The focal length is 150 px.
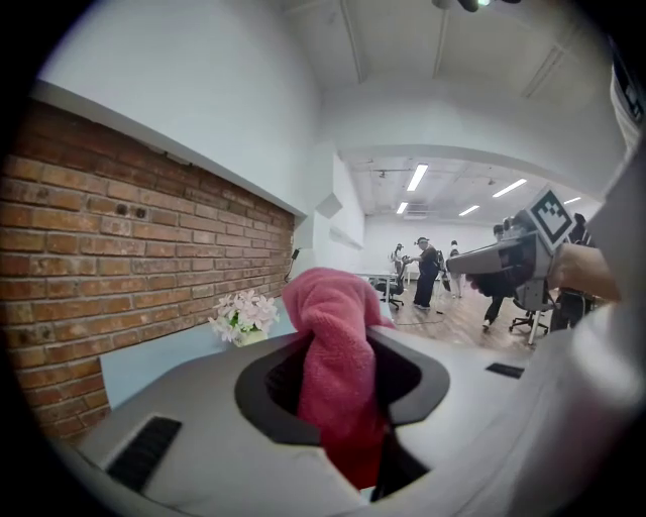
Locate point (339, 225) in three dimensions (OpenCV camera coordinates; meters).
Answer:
(0.132, -0.403, 2.205)

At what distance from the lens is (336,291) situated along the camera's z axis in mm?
94

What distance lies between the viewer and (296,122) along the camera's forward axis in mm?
904

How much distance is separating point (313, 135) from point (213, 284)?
1.432 m

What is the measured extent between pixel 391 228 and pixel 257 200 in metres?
4.451

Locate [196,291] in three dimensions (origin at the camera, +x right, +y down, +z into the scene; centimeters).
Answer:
(-55.7, 15.9, 49.7)

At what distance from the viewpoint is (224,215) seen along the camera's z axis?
0.636m

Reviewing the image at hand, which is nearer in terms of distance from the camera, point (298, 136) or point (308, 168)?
point (298, 136)

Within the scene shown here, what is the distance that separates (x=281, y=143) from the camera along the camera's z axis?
79.2cm

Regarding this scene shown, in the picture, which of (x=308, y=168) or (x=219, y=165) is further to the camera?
(x=308, y=168)

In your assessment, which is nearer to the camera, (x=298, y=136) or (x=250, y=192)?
(x=250, y=192)

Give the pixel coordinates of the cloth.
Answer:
(333, 353)

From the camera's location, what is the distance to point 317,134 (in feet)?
4.203

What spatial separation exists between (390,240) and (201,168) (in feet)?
15.667

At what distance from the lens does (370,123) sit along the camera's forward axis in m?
1.173

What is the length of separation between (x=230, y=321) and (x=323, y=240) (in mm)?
1144

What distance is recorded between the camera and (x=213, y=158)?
1.365 feet

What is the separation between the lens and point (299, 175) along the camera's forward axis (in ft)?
3.460
